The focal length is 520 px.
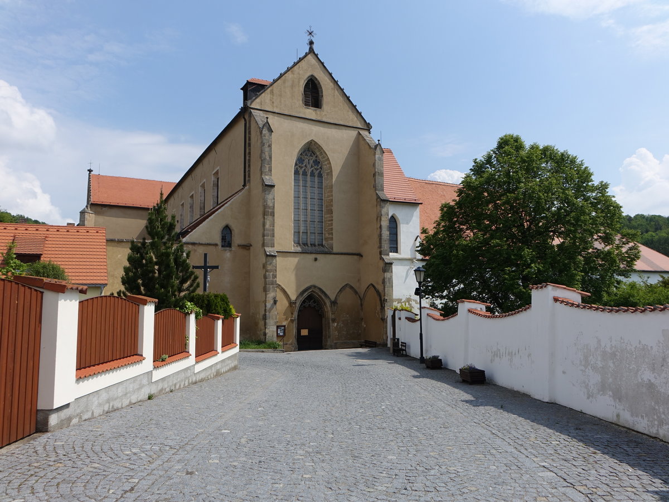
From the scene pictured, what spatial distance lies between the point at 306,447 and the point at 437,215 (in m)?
30.4

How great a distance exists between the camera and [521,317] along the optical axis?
11.7 metres

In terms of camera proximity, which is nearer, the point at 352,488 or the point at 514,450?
the point at 352,488

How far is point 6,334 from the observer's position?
19.0 ft

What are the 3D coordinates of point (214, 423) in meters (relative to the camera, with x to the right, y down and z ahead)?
(-1.77, 2.56, 7.79)

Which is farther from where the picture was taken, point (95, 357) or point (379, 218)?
point (379, 218)

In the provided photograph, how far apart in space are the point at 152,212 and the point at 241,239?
884cm

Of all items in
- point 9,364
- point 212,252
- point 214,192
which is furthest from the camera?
point 214,192

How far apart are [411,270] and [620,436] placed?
23.4 meters

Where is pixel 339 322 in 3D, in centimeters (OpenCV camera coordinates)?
(29, 390, 2858)

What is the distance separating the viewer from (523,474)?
546cm

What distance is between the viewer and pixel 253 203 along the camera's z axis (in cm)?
2764

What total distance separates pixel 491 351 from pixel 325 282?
51.9 feet

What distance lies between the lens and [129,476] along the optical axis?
5078 millimetres

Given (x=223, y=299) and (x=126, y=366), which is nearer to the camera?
(x=126, y=366)

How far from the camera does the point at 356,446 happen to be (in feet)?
21.6

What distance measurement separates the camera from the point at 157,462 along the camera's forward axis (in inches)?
221

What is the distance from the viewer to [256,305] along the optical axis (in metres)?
26.6

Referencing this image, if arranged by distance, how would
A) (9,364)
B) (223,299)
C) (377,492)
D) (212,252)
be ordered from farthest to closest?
1. (212,252)
2. (223,299)
3. (9,364)
4. (377,492)

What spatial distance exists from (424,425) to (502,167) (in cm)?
1738

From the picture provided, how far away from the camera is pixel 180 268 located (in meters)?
19.2

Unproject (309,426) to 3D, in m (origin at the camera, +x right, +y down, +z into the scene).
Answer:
(-0.37, 2.60, 7.79)

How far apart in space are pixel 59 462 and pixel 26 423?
116 centimetres
